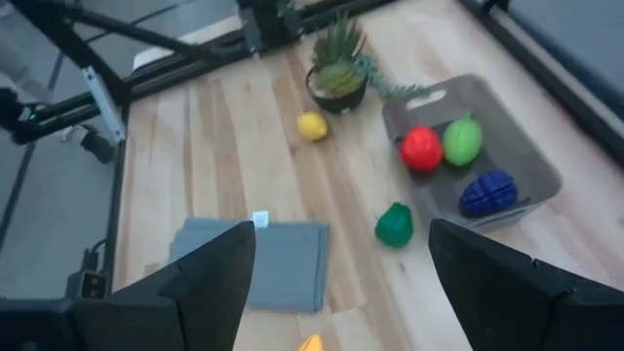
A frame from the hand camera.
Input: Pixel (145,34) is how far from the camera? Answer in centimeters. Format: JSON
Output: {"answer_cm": 60.2}
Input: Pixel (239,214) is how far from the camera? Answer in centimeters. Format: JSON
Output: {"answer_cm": 49.2}
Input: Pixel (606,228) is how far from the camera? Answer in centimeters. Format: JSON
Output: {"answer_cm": 36.6}
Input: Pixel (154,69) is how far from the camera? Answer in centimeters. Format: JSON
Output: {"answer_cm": 71.3}
